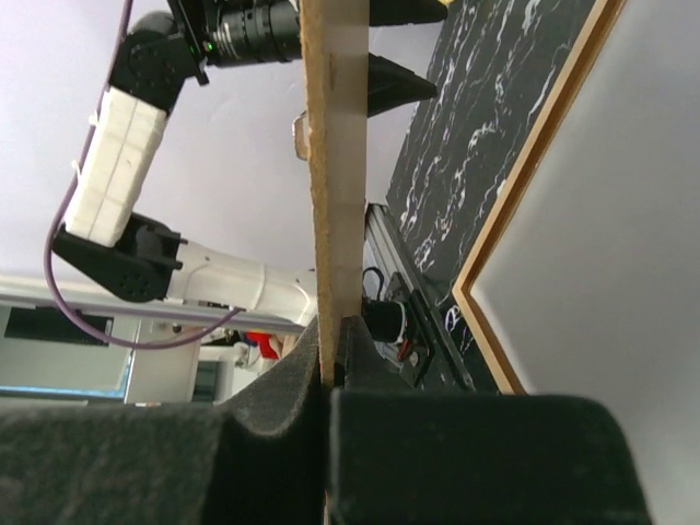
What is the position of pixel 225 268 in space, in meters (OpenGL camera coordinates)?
(-0.155, -0.008, -0.598)

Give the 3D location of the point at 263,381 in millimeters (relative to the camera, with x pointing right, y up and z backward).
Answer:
(-16, -22, -87)

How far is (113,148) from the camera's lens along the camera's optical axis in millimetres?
464

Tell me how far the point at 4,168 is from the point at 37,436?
0.993 metres

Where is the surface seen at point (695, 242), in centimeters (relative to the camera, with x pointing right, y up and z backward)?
(21.9, 1.3, -29.3)

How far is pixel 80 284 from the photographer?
0.882 metres

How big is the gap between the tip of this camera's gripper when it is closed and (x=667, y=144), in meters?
0.302

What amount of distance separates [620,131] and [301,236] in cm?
68.8

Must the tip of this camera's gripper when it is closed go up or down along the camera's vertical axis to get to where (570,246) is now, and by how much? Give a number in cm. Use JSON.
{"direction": "up", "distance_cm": 3.3}

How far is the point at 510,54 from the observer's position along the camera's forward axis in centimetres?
54.1

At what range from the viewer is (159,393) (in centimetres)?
127.5

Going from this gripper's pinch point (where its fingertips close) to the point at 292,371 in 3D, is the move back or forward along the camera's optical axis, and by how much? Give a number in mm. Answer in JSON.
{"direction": "back", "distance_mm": 55}

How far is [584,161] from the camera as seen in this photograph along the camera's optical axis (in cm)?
39.8

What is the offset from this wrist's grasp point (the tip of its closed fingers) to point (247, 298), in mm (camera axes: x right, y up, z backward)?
(-127, -27, -466)

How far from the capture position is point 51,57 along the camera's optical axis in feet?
2.462

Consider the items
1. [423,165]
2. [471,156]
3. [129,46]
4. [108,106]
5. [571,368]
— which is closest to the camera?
[571,368]

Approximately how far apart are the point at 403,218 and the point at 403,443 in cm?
77.0

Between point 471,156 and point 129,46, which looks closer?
point 129,46

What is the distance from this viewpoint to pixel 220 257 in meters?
0.602

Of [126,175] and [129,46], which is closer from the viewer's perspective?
[129,46]

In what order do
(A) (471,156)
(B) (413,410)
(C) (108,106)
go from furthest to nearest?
1. (A) (471,156)
2. (C) (108,106)
3. (B) (413,410)

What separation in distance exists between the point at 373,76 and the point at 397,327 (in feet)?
1.275

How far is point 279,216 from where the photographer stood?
0.946 metres

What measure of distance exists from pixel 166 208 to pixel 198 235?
8.0 cm

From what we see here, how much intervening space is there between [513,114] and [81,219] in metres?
0.477

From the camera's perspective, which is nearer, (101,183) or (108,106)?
(108,106)

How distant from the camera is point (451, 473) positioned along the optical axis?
30 millimetres
